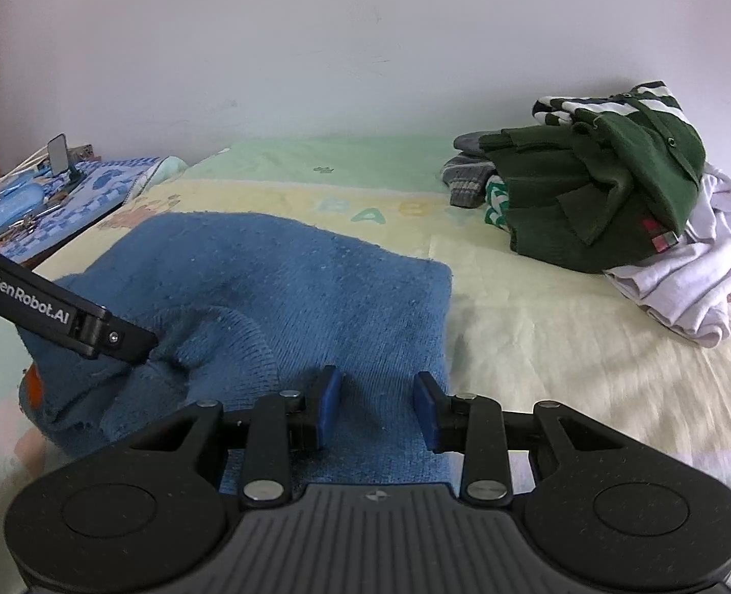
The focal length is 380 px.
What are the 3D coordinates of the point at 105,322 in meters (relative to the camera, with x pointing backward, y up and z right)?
(-0.139, -0.011, -0.114)

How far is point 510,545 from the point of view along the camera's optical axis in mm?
44

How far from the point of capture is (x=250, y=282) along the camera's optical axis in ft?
0.58

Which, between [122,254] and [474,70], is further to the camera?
[474,70]

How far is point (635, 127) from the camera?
0.28 metres

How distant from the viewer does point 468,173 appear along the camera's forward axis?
0.38 metres

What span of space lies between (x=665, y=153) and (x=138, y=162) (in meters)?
0.87

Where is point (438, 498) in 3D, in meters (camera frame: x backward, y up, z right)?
(-0.057, -0.034, 0.012)

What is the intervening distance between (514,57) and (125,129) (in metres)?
0.85

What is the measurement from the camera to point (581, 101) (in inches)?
13.61

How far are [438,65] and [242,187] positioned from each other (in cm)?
33.8

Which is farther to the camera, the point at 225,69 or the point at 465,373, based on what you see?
the point at 225,69

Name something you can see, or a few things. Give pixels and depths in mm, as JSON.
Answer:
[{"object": "green cardigan", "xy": [598, 185], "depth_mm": 285}, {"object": "sweater", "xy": [298, 283], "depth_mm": 173}, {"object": "blue checked cloth", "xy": [99, 197], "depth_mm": 525}, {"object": "white garment", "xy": [694, 272], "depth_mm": 208}]

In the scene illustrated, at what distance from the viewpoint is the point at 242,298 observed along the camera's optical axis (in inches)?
6.73

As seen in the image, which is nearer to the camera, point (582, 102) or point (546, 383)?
point (546, 383)

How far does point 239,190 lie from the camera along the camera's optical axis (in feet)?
1.45

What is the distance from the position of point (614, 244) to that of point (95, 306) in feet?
1.11

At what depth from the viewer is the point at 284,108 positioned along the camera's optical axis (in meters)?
0.61
